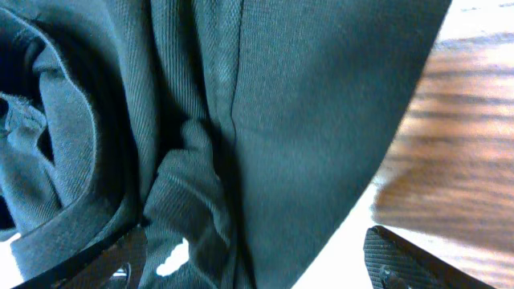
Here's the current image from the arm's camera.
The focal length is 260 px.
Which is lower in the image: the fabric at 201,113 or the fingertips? the fingertips
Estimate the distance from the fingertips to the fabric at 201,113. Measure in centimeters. 5.0 cm
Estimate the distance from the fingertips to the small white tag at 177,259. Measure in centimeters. 4.9 cm
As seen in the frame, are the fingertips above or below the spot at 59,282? above
